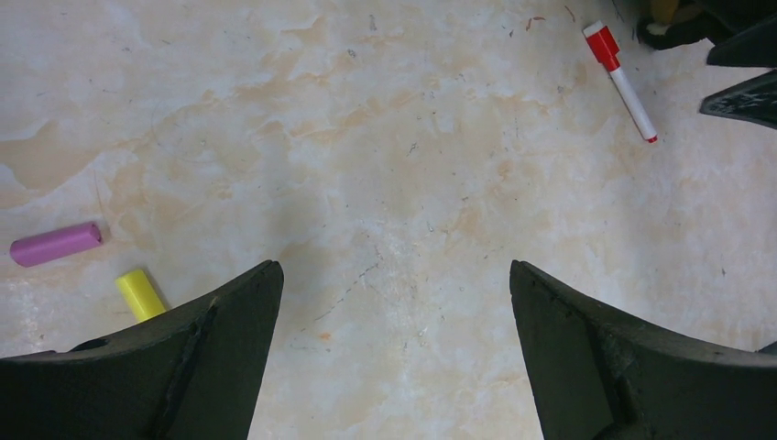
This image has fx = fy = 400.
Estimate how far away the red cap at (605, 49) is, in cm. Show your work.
Actual size ≈ 4.0 cm
Opposite edges: (591, 24), (616, 68)
Apparent size = √((616 - 591)² + (68 - 24)²) = 51 px
Depth = focal length · actual size / apparent size = 400 · 4.0 / 51 = 31.4 cm
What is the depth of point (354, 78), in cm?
24.1
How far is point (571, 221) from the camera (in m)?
0.30
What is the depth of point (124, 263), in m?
0.19
